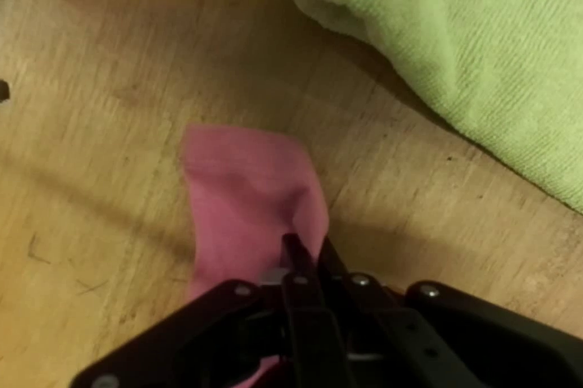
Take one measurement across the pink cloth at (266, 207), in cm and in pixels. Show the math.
True size ≈ 5.4 cm
Opposite edges: (192, 211), (325, 205)
Size in the image = √((325 - 192)² + (211 - 205)²) = 133 px
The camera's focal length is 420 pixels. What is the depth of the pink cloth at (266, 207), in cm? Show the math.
Distance = focal length × true size / size in the image = 420 × 5.4 / 133 = 17.1 cm
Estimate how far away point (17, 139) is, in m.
0.170
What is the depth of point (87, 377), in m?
0.087
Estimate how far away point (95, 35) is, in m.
0.159
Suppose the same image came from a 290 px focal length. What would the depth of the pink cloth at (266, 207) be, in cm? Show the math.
Distance = focal length × true size / size in the image = 290 × 5.4 / 133 = 11.8 cm
